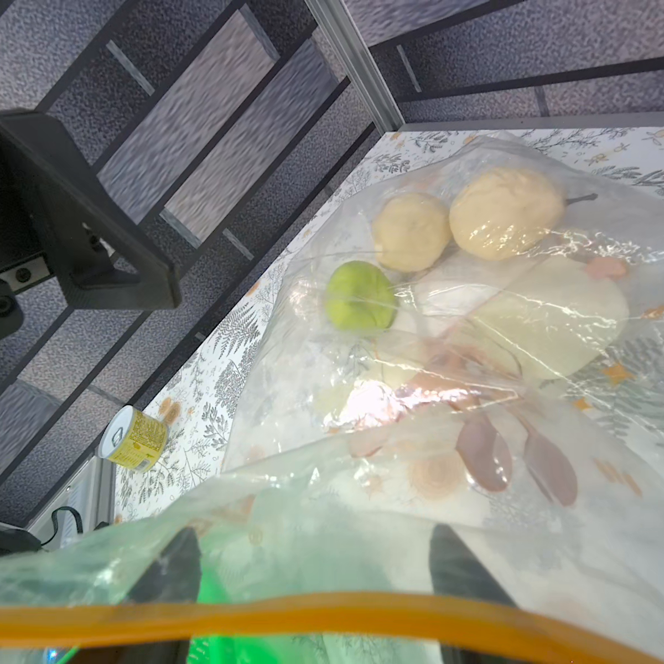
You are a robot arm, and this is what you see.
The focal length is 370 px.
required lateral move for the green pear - Right
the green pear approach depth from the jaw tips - 0.264 m
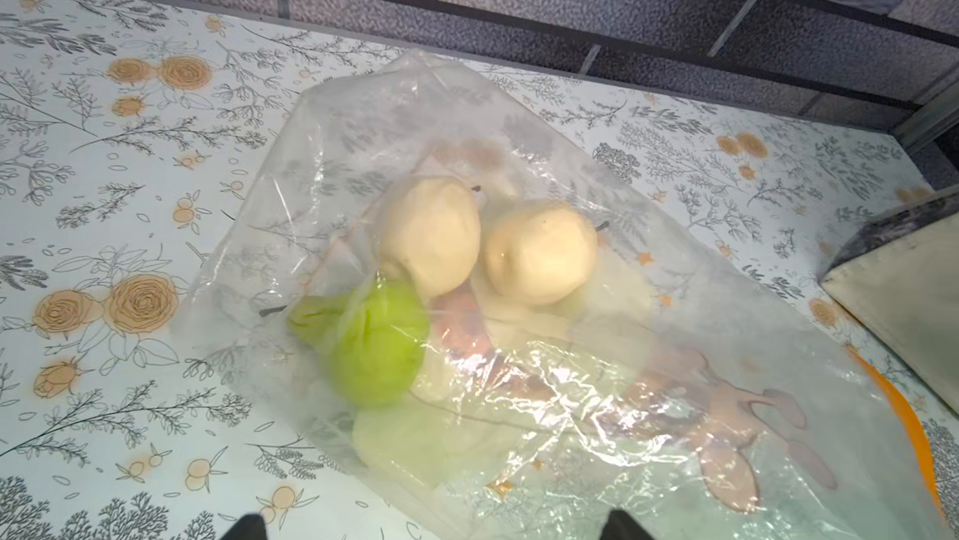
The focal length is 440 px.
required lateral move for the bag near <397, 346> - Left
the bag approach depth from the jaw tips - 0.126 m
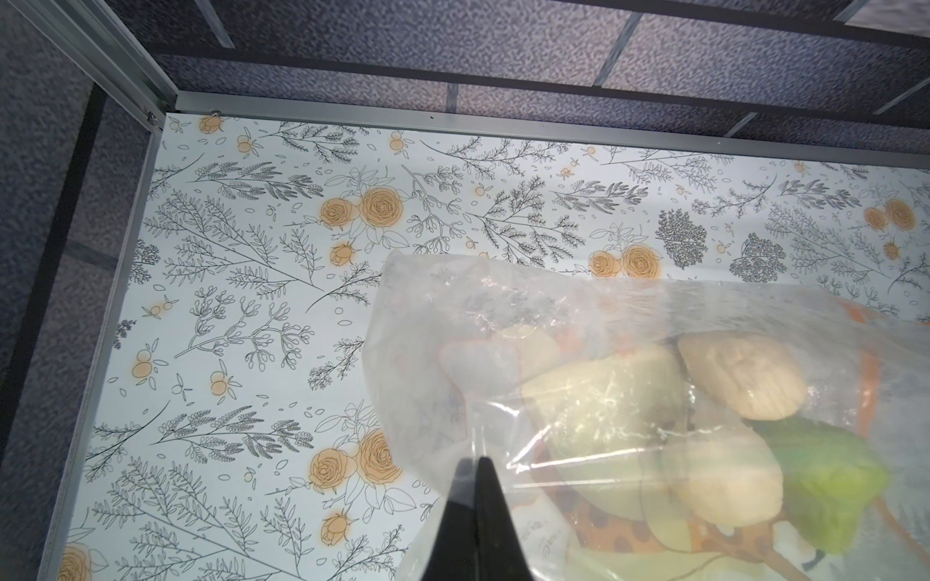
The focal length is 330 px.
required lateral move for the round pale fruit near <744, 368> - Right
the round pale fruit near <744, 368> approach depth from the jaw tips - 0.125 m
